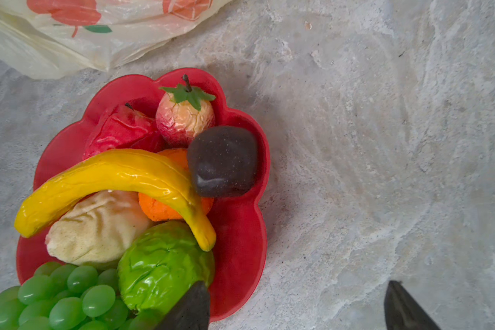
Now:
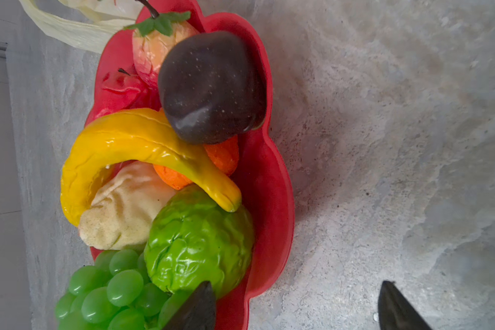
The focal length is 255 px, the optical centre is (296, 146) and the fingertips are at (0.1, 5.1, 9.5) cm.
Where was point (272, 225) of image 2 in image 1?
[231, 267]
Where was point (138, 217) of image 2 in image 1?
[113, 238]
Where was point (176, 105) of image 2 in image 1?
[205, 171]
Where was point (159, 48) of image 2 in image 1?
[186, 114]
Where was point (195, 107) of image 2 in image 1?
[218, 176]
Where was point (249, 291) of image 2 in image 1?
[212, 316]
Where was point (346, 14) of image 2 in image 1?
[316, 137]
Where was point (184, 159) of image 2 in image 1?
[189, 205]
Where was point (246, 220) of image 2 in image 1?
[212, 259]
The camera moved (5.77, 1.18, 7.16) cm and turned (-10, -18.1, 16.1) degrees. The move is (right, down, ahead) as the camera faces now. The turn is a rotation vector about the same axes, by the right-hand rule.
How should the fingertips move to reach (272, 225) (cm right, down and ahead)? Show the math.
In image 1: (231, 267)
Lens distortion: small
With the camera's turn undone = (231, 267) rotated by (10, 18.1, -16.1) degrees = (341, 217)
Shift in x = 341 − 272 = 69 px
Pixels from centre = 341 − 296 = 45 px
Depth = (focal length × move right − pixels from centre × move ahead) / shift = (255 × 5.77 − 45 × 7.16) / 69 = (1471.35 − 322.2) / 69 = 1149.15 / 69 = 16.7 cm
Right of the camera ≈ -1.5 cm
Down from the camera ≈ 4.8 cm
From the fingertips = (right, down, depth) − fingertips = (-1.5, 4.8, 16.7) − (0.1, 5.1, 9.5) = (-1.6, -0.3, 7.2) cm
If I closed now, would that point be between the fingertips? no
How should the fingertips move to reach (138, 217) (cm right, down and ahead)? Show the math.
In image 1: (113, 238)
Lens distortion: small
With the camera's turn undone = (113, 238) rotated by (10, 18.1, -16.1) degrees = (240, 210)
Shift in x = 240 − 138 = 102 px
Pixels from centre = 240 − 296 = -56 px
Depth = (focal length × move right − pixels from centre × move ahead) / shift = (255 × 5.77 − (-56) × 7.16) / 102 = (1471.35 − (-400.96)) / 102 = 1872.31 / 102 = 18.4 cm
Right of the camera ≈ -11.4 cm
Down from the camera ≈ 4.7 cm
From the fingertips = (right, down, depth) − fingertips = (-11.4, 4.7, 18.4) − (0.1, 5.1, 9.5) = (-11.5, -0.4, 8.9) cm
If I closed now, would that point be between the fingertips? no
